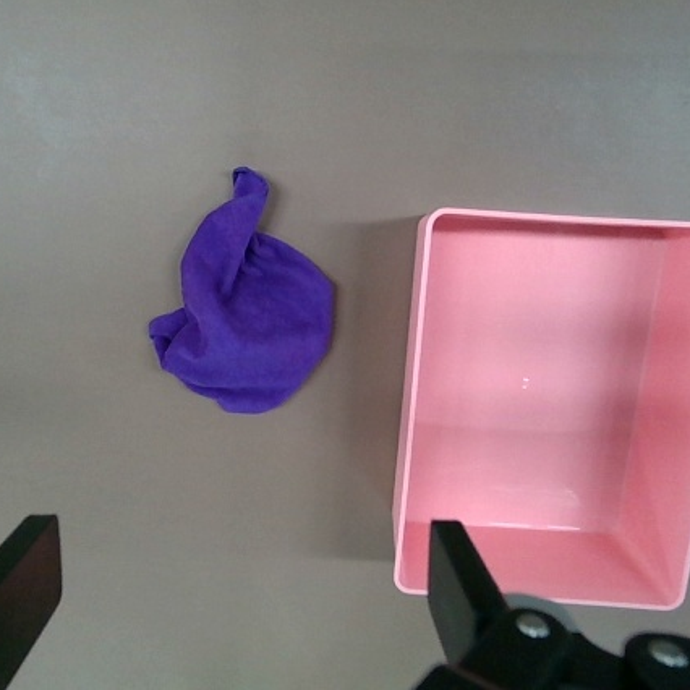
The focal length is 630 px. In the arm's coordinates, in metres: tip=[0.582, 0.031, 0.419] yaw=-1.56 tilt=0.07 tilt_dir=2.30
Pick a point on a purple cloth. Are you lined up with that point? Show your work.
Purple cloth: at (250, 334)
Where the gripper would land: (300, 295)
Gap right in the picture ≈ -0.044 m
Gap up in the picture ≈ -0.033 m
Picture right, in the arm's axes = (cos(yaw), sin(yaw)) = (cos(-1.56), sin(-1.56)) = (0.011, -1.000)
Picture up, in the arm's axes = (-sin(yaw), cos(yaw)) = (1.000, 0.011)
Move = gap right · picture right + gap up · picture up = -0.044 · (0.011, -1.000) + (-0.033) · (1.000, 0.011) = (-0.033, 0.044) m
Target = tip + move = (0.582, 0.031) + (-0.033, 0.044) = (0.549, 0.075) m
Distance to move = √((-0.033)² + 0.044²) = 0.055 m
Lined up (within 0.02 m)? 0.055 ≥ 0.02, so no
